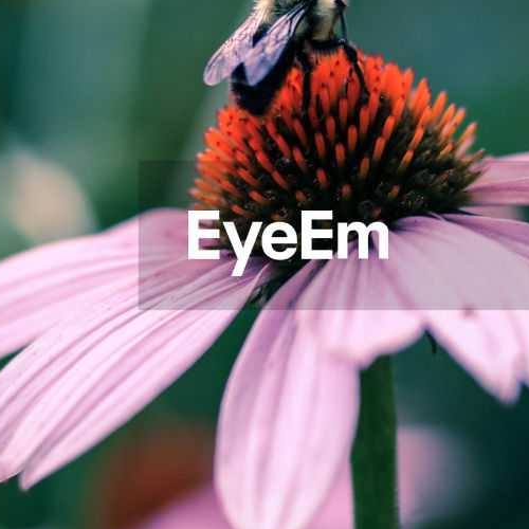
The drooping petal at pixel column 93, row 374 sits 12 centimetres from the camera.
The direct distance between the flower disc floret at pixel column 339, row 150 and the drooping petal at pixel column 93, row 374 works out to 4 centimetres.
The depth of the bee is 14 centimetres.
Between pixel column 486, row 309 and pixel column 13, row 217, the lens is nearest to pixel column 486, row 309.
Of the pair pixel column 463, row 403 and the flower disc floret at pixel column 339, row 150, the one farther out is pixel column 463, row 403.
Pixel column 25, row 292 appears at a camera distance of 14 centimetres.
